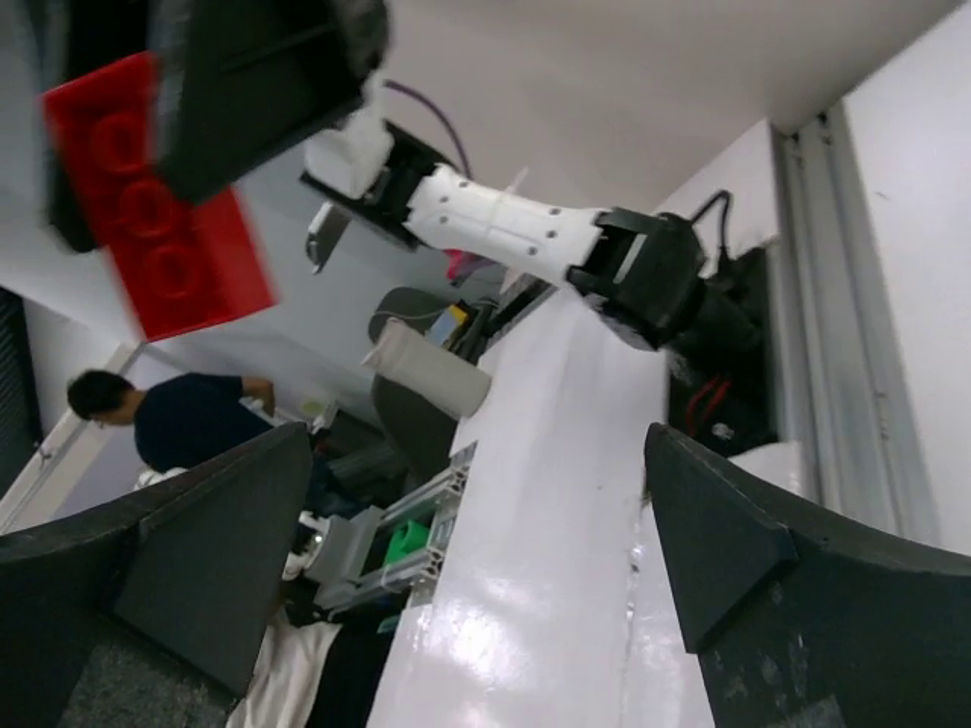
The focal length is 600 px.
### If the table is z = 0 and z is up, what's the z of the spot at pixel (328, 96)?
33.4 cm

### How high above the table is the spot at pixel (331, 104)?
33.1 cm

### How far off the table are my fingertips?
25.8 cm

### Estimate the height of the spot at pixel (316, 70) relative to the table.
34.0 cm

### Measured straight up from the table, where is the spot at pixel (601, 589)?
0.0 cm

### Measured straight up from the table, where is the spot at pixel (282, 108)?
34.0 cm

